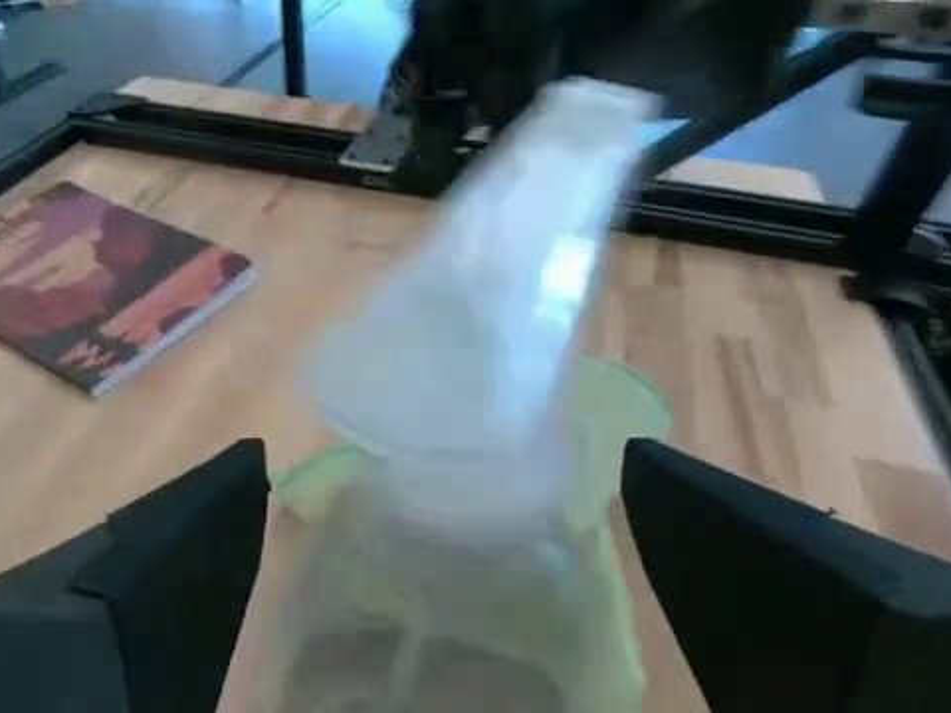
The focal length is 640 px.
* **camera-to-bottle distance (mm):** 303
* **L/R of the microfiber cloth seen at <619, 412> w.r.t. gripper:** right
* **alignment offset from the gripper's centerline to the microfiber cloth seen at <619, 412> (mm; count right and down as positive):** 131, 111
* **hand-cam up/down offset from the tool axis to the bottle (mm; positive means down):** 161
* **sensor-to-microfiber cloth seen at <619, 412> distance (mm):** 403
